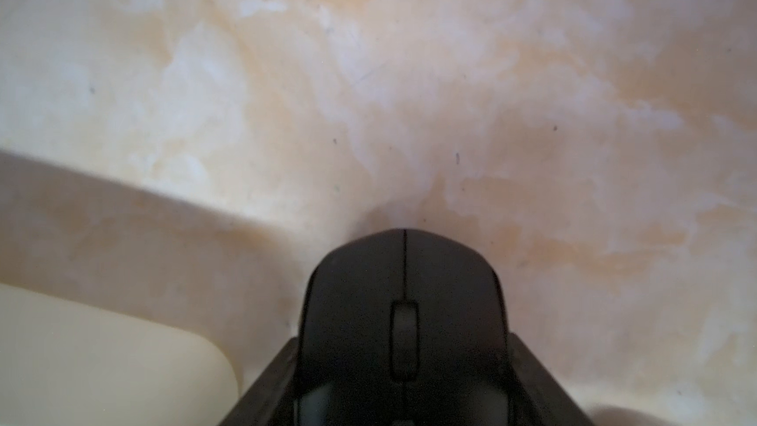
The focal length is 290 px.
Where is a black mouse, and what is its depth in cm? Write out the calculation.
Pixel: (403, 373)
Edges: (299, 343), (506, 343)
Size in the image = 506 - 299 = 207 px
True size ≈ 5.2 cm
Distance from the camera = focal length × true size / size in the image = 290 × 5.2 / 207 = 7.3 cm
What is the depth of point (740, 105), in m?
0.09
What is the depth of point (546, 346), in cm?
10.2
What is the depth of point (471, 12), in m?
0.08
